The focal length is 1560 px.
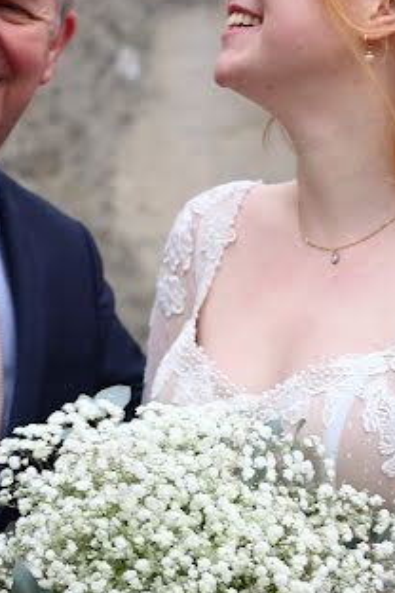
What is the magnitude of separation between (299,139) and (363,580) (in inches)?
36.6

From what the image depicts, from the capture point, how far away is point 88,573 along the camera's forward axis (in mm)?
2182

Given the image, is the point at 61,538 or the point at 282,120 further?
the point at 282,120

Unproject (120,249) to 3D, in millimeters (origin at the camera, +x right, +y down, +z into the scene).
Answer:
(-354, -214, 7204)

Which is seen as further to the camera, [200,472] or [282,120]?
[282,120]

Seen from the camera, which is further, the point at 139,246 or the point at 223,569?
the point at 139,246

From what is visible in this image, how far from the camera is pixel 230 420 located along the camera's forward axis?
2362 mm

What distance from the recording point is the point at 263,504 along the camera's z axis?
7.25 feet

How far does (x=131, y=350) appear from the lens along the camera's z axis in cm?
354

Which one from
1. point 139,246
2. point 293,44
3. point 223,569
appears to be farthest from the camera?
point 139,246

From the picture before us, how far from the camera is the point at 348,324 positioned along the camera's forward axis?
106 inches

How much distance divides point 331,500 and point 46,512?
433 millimetres

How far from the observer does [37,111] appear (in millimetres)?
6902

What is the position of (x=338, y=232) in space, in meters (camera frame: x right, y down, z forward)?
(0.26, -0.12, 2.85)

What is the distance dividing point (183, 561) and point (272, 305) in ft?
2.71

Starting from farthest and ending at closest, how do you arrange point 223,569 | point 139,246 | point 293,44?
1. point 139,246
2. point 293,44
3. point 223,569

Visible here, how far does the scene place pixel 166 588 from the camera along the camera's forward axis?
214 centimetres

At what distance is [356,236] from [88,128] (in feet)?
14.3

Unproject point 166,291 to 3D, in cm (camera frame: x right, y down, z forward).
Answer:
(-6, -1, 318)

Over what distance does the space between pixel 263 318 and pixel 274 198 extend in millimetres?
368

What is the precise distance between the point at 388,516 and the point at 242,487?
26cm

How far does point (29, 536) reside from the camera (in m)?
2.27

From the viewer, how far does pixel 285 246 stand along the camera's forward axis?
9.75 feet
